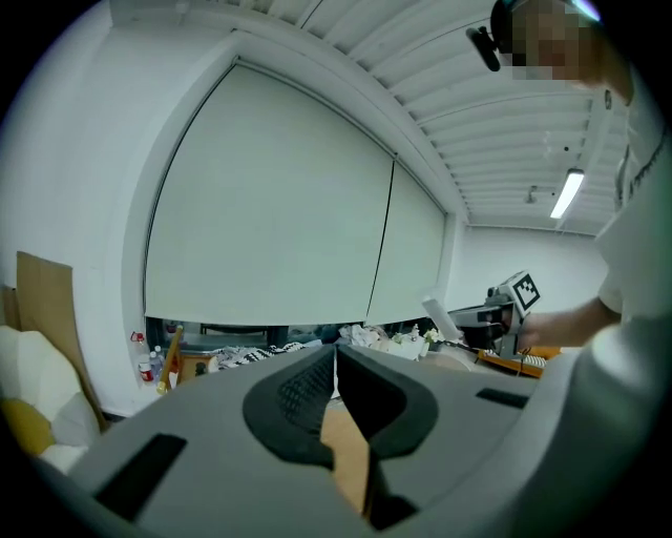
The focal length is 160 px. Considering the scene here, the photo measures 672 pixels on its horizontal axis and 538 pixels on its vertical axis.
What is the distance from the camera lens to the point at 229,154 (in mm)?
742

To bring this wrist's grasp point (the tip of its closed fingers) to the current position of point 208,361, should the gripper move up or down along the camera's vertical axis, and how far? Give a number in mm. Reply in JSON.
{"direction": "down", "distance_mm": 423}

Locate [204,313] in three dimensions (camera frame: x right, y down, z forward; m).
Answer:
(-0.808, 0.284, 0.795)

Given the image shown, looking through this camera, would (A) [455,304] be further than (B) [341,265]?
Yes

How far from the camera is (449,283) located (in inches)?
101.62

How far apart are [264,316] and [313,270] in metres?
0.493

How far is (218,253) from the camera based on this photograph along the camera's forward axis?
816 mm

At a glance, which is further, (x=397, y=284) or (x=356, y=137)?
(x=397, y=284)

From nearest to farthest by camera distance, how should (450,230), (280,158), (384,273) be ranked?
(280,158) → (384,273) → (450,230)

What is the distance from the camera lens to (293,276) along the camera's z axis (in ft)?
3.656

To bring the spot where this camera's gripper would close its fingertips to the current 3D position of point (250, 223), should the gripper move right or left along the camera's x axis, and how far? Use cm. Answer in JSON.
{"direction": "left", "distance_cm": 53.6}

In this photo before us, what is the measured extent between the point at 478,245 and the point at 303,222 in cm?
390.4

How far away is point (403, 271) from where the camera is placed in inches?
76.45

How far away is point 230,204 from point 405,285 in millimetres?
2082

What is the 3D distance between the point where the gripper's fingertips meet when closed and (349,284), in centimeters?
132.7

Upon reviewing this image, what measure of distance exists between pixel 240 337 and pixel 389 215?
2041 mm

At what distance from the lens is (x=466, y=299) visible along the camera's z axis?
9.508ft

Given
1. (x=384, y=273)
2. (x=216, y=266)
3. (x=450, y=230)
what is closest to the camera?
(x=216, y=266)

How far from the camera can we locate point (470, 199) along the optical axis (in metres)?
2.342

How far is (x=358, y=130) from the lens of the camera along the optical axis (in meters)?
1.254

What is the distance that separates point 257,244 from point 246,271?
18.9cm

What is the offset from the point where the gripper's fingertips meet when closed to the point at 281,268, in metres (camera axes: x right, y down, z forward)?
(-0.375, -0.049, 0.948)

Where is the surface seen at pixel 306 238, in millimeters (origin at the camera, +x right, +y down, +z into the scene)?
(-212, -218, 1129)

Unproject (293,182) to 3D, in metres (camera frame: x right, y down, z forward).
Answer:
(-0.292, -0.600, 1.012)

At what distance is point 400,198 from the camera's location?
173.4 cm

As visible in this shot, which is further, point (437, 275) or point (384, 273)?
point (437, 275)

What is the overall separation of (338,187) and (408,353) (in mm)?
2127
